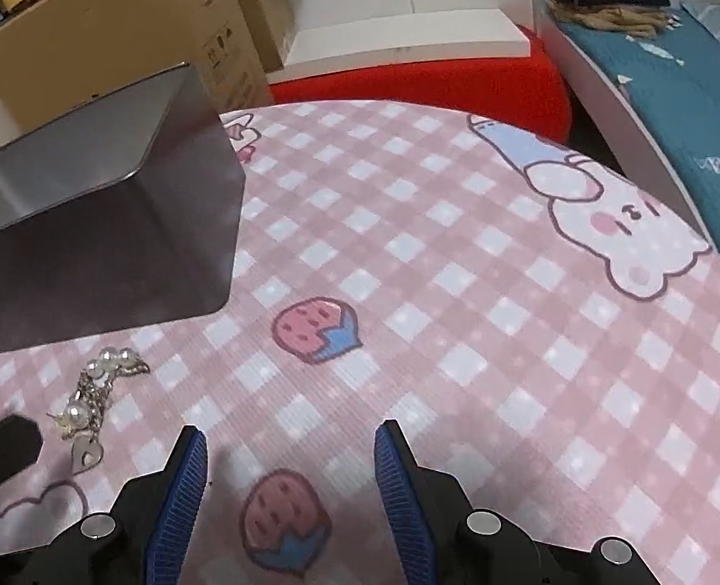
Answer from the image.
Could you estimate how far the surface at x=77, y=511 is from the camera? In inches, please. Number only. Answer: 5
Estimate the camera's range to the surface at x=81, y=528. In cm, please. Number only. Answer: 6
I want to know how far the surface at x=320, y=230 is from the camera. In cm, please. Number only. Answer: 19
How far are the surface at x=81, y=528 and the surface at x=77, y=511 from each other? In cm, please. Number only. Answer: 9
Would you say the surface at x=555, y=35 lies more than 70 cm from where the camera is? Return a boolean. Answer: true
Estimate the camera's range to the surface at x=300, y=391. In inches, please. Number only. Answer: 6
